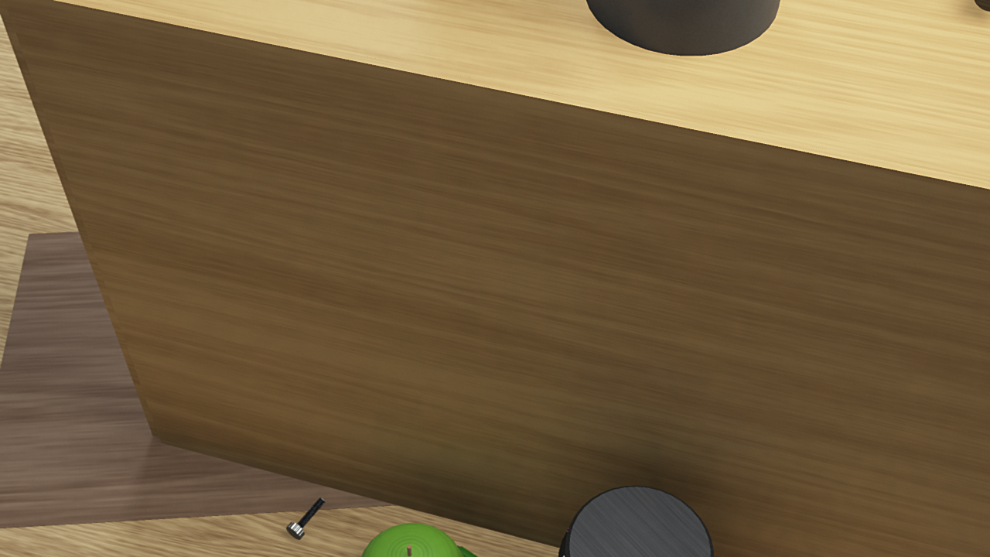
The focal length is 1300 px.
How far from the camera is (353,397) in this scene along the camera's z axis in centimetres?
76.6

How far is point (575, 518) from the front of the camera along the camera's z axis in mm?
687

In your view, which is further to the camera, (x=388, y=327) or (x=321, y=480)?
(x=321, y=480)

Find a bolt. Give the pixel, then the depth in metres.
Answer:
(298,527), 0.828 metres

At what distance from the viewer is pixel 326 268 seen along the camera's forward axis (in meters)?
0.68

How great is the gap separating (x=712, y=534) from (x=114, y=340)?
1.473 feet

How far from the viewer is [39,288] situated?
967 millimetres

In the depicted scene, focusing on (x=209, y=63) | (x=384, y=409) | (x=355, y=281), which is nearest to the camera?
(x=209, y=63)

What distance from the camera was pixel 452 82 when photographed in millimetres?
553

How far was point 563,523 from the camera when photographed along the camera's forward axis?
80.6cm

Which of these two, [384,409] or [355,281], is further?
[384,409]

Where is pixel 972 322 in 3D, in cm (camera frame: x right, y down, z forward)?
(20.9, 1.9, 57.1)

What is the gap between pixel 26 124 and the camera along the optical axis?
3.540 ft

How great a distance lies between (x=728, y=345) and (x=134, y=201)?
31.5 centimetres

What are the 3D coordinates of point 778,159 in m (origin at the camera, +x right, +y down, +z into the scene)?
(0.116, -0.049, 0.533)

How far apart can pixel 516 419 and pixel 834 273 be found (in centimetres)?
22.7

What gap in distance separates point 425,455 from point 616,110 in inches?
12.67

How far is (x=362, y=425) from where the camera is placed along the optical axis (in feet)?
2.58
